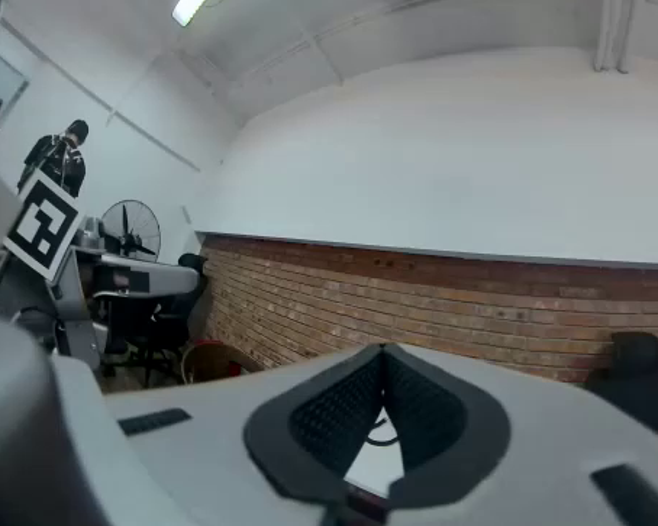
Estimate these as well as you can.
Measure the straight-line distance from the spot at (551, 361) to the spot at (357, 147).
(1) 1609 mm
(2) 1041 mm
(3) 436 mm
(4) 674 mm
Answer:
(1) 1609 mm
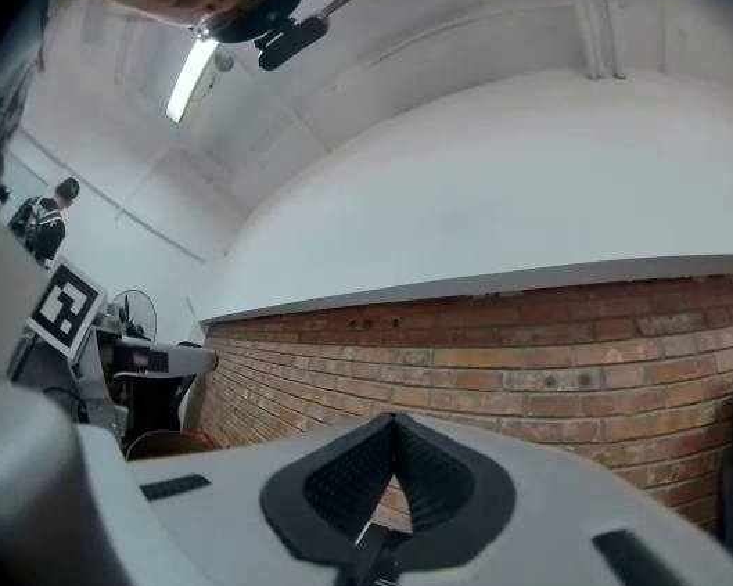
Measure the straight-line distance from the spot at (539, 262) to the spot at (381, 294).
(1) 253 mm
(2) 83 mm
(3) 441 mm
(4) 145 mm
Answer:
(3) 441 mm
